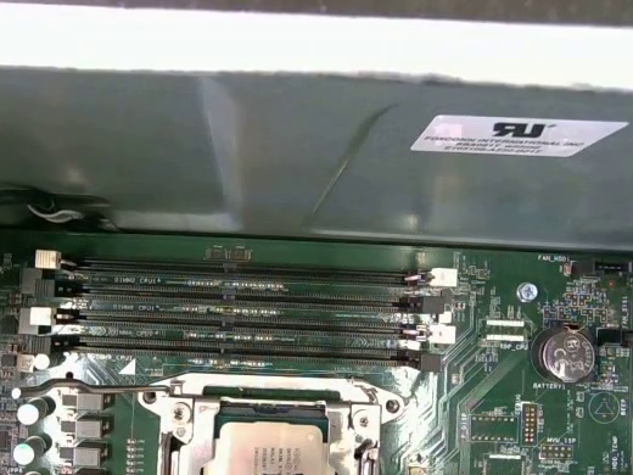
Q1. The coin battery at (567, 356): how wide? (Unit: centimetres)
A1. The width of the coin battery at (567, 356) is 2.3 centimetres.

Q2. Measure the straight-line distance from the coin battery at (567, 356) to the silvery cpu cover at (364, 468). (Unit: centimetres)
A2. The direct distance between the coin battery at (567, 356) and the silvery cpu cover at (364, 468) works out to 8.9 centimetres.

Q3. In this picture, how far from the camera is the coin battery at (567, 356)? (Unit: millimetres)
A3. Measured from the camera, the coin battery at (567, 356) is 183 millimetres away.

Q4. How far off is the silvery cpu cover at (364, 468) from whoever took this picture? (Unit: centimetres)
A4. Looking through the camera, the silvery cpu cover at (364, 468) is about 18.1 centimetres away.

